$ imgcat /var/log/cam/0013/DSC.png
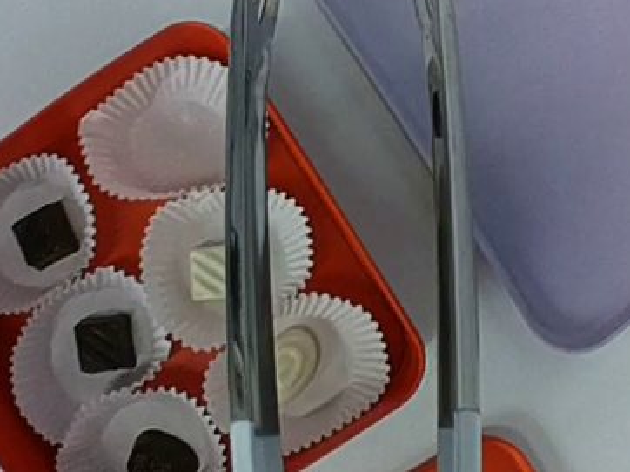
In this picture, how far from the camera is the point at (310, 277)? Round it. 28 centimetres
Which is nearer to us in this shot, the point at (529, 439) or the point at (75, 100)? the point at (75, 100)
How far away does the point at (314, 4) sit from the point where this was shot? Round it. 29 centimetres
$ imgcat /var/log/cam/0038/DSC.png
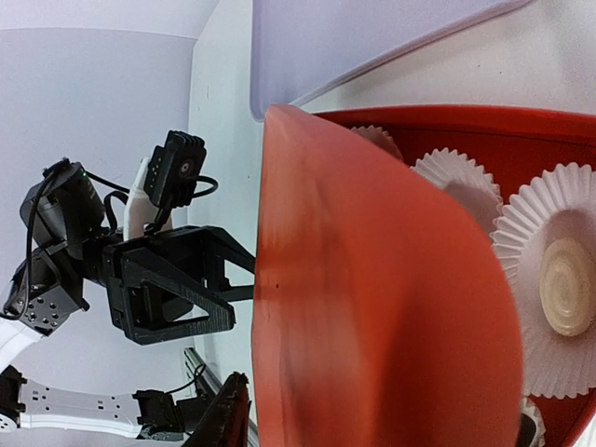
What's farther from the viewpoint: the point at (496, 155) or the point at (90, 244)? the point at (90, 244)
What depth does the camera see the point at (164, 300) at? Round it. 22 centimetres
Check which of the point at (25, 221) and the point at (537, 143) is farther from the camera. the point at (25, 221)
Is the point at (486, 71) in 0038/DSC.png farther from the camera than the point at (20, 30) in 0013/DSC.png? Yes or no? no
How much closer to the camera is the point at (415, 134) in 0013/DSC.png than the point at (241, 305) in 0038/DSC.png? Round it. 11 centimetres
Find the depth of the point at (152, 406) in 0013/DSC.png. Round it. 27 centimetres
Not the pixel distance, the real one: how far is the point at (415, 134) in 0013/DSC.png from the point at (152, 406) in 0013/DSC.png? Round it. 18 centimetres
